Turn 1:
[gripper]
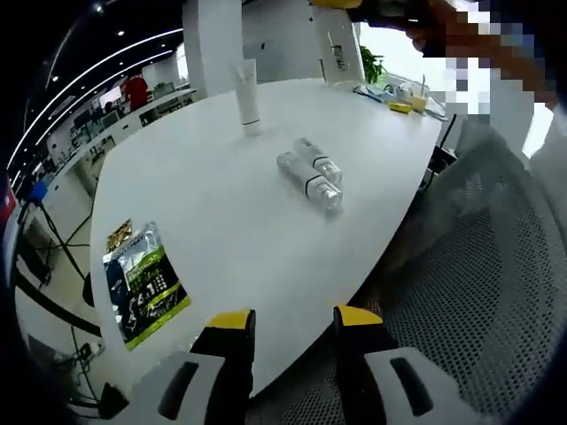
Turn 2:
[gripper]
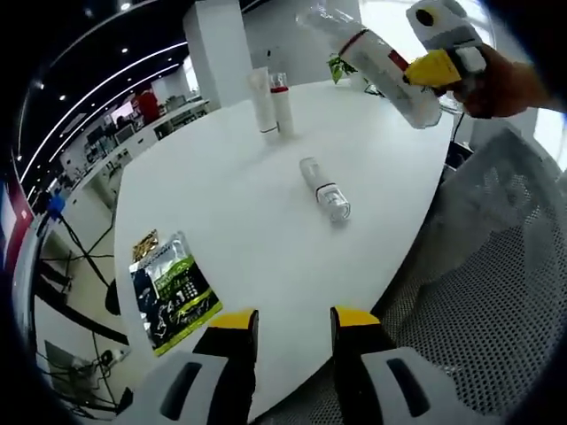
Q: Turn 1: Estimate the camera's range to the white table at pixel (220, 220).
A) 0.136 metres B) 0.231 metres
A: B
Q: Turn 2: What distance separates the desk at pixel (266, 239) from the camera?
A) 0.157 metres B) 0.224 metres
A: B
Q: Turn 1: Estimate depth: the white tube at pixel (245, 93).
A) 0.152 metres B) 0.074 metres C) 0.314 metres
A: C
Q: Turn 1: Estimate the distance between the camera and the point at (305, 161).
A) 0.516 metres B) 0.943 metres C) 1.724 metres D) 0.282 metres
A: D
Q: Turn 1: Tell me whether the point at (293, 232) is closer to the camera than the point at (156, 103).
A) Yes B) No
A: A
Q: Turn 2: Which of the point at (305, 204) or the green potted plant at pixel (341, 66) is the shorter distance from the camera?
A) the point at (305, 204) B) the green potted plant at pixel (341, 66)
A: A
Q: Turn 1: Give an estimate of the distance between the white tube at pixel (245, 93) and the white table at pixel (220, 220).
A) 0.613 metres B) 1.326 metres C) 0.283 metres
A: C
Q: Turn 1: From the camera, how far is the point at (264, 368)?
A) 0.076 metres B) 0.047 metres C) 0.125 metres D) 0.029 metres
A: C
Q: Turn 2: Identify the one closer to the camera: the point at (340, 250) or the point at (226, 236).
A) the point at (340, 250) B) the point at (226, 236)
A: A
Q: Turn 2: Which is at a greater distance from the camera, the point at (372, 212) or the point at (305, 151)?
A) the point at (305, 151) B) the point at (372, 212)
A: A
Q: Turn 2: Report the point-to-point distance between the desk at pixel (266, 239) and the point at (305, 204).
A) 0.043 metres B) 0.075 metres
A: B
